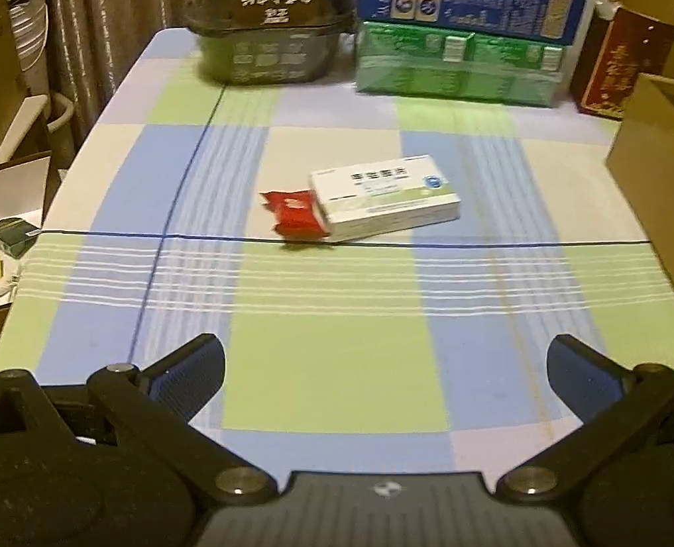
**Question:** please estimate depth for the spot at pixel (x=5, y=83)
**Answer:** Maybe 103.7 cm.

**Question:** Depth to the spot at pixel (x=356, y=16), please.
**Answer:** It's 53.3 cm away.

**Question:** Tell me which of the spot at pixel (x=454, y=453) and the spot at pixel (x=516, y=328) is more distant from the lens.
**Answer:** That's the spot at pixel (x=516, y=328).

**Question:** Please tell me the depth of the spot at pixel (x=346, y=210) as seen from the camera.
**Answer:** Estimated at 41.3 cm.

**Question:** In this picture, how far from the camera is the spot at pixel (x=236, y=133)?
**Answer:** Around 51.9 cm.

